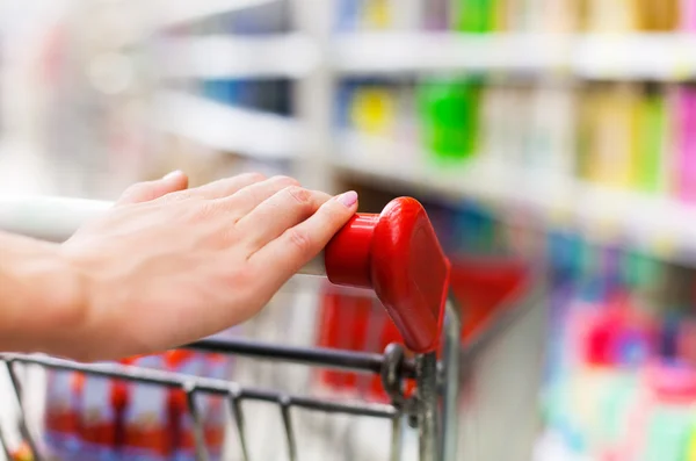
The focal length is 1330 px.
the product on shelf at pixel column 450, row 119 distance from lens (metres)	3.72
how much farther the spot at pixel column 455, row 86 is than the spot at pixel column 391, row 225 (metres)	2.12
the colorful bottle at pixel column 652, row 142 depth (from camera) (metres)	3.03
